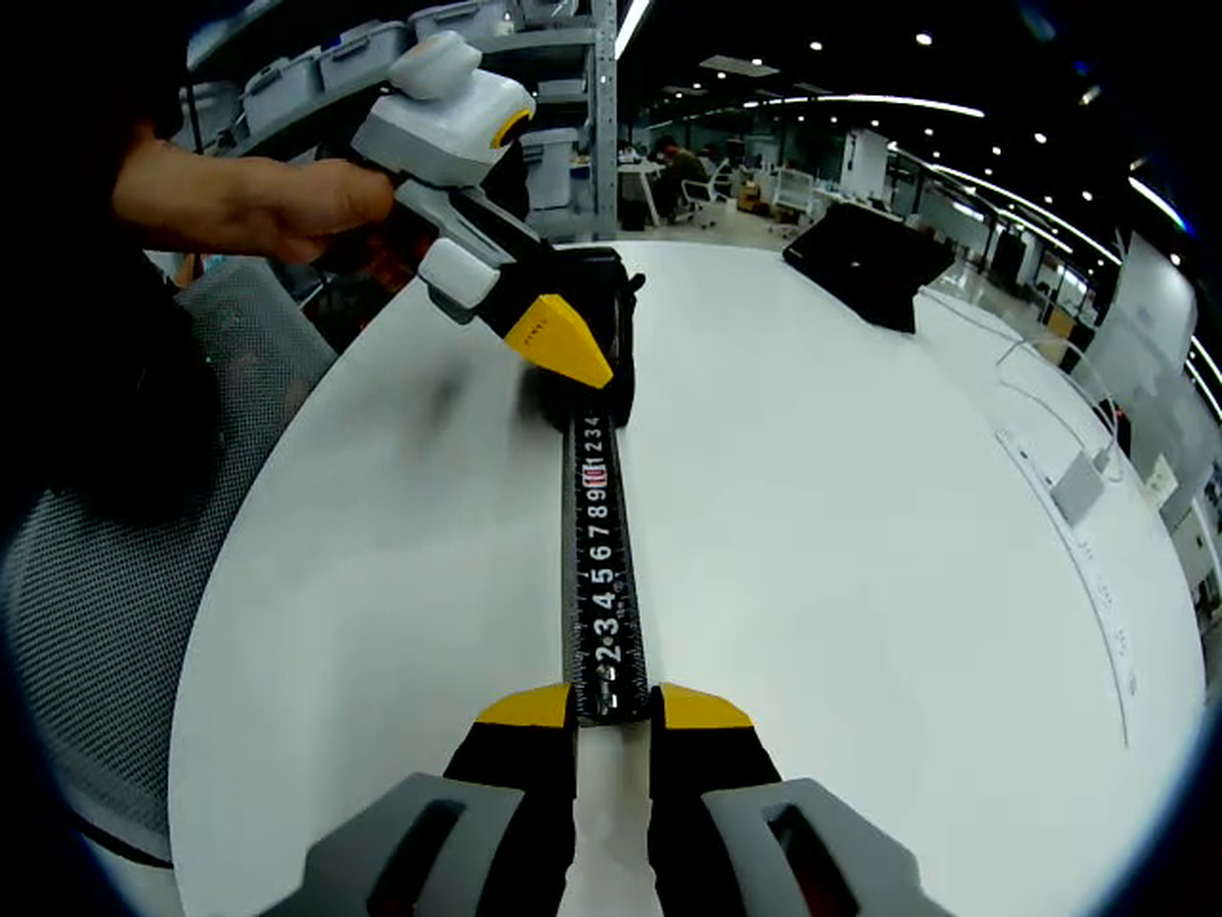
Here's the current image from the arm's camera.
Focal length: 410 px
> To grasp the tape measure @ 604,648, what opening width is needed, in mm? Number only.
23
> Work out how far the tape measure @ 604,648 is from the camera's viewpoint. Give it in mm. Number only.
118
